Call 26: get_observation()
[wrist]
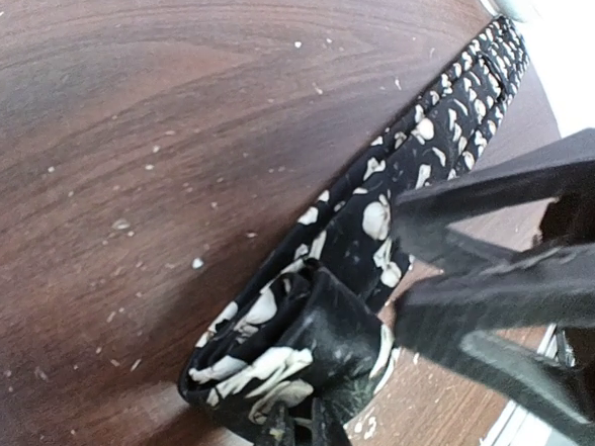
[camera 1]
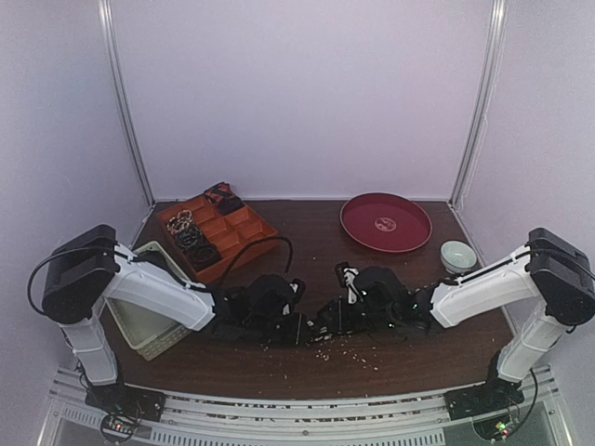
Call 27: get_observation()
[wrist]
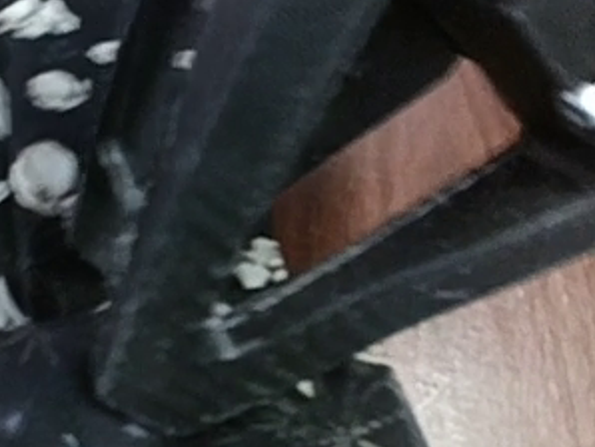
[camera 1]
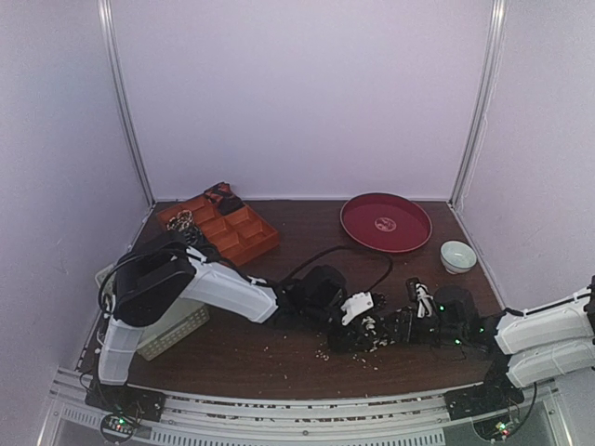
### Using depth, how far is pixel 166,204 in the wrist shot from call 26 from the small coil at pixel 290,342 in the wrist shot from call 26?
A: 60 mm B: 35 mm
A

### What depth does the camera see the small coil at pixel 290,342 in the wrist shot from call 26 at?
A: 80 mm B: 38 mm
A

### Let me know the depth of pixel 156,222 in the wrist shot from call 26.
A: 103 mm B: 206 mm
A

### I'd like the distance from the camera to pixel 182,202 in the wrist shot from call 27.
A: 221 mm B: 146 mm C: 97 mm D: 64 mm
D

